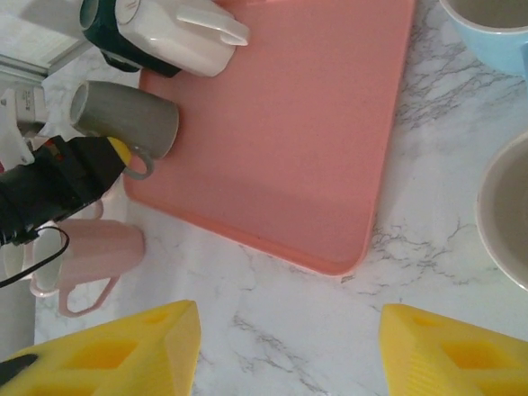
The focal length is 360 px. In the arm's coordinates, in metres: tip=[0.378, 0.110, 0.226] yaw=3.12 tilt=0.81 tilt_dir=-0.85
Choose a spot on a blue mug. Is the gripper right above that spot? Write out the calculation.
Blue mug: pixel (513, 10)
Spot straight below the gripper: (453, 261)
Error right in the picture ≈ 0.051 m
Error up in the picture ≈ 0.179 m
Picture right, in the arm's axes = (cos(yaw), sin(yaw)) = (cos(3.12), sin(3.12)) = (-1.000, 0.022)
Picture up, in the arm's axes = (-sin(yaw), cos(yaw)) = (-0.022, -1.000)
Move = error right · picture right + error up · picture up = 0.051 · (-1.000, 0.022) + 0.179 · (-0.022, -1.000) = (-0.055, -0.178) m
New position = tip + move = (0.378, 0.110) + (-0.055, -0.178) = (0.323, -0.068) m
Distance to move = √((-0.055)² + (-0.178)²) = 0.186 m
Lined up (within 0.02 m)? 0.186 ≥ 0.02, so no
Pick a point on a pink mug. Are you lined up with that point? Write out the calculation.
Pink mug: pixel (91, 252)
Spot straight below the gripper: (453, 261)
Error right in the picture ≈ -0.385 m
Error up in the picture ≈ -0.005 m, ignoring height (the point only appears above the landing spot because of the viewpoint)
Picture right, in the arm's axes = (cos(yaw), sin(yaw)) = (cos(3.12), sin(3.12)) = (-1.000, 0.022)
Picture up, in the arm's axes = (-sin(yaw), cos(yaw)) = (-0.022, -1.000)
Move = error right · picture right + error up · picture up = -0.385 · (-1.000, 0.022) + (-0.005) · (-0.022, -1.000) = (0.385, -0.003) m
New position = tip + move = (0.378, 0.110) + (0.385, -0.003) = (0.763, 0.107) m
Distance to move = √(0.385² + (-0.003)²) = 0.385 m
Lined up (within 0.02 m)? 0.385 ≥ 0.02, so no
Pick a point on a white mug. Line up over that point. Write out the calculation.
White mug: pixel (181, 22)
Spot straight below the gripper: (453, 261)
Error right in the picture ≈ -0.221 m
Error up in the picture ≈ 0.226 m
Picture right, in the arm's axes = (cos(yaw), sin(yaw)) = (cos(3.12), sin(3.12)) = (-1.000, 0.022)
Picture up, in the arm's axes = (-sin(yaw), cos(yaw)) = (-0.022, -1.000)
Move = error right · picture right + error up · picture up = -0.221 · (-1.000, 0.022) + 0.226 · (-0.022, -1.000) = (0.216, -0.231) m
New position = tip + move = (0.378, 0.110) + (0.216, -0.231) = (0.594, -0.121) m
Distance to move = √(0.216² + (-0.231)²) = 0.316 m
Lined up before the move (within 0.02 m)? 0.316 ≥ 0.02, so no
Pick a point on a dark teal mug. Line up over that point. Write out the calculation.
Dark teal mug: pixel (100, 13)
Spot straight below the gripper: (453, 261)
Error right in the picture ≈ -0.311 m
Error up in the picture ≈ 0.250 m
Picture right, in the arm's axes = (cos(yaw), sin(yaw)) = (cos(3.12), sin(3.12)) = (-1.000, 0.022)
Picture up, in the arm's axes = (-sin(yaw), cos(yaw)) = (-0.022, -1.000)
Move = error right · picture right + error up · picture up = -0.311 · (-1.000, 0.022) + 0.250 · (-0.022, -1.000) = (0.305, -0.257) m
New position = tip + move = (0.378, 0.110) + (0.305, -0.257) = (0.683, -0.147) m
Distance to move = √(0.305² + (-0.257)²) = 0.399 m
Lined up before the move (within 0.02 m)? 0.399 ≥ 0.02, so no
